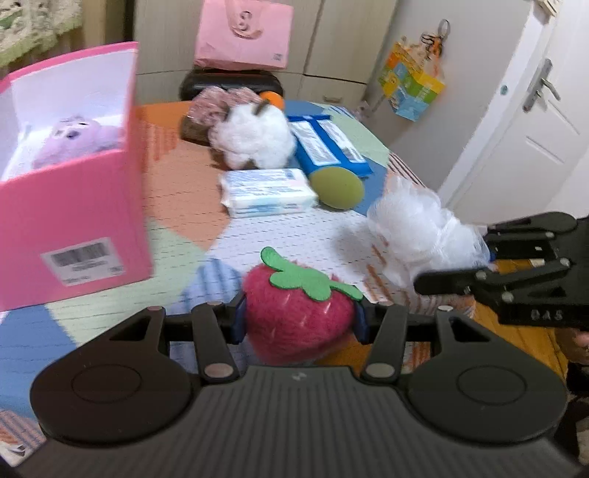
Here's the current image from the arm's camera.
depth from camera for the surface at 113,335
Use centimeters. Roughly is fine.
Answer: 7 centimeters.
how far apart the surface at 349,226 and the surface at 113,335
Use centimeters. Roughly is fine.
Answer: 23 centimeters.
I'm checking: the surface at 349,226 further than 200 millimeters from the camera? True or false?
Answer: True.
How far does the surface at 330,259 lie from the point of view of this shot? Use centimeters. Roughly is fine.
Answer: 23 centimeters.
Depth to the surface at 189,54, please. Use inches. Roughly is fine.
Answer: 32 inches.
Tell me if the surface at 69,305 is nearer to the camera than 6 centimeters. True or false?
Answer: False.
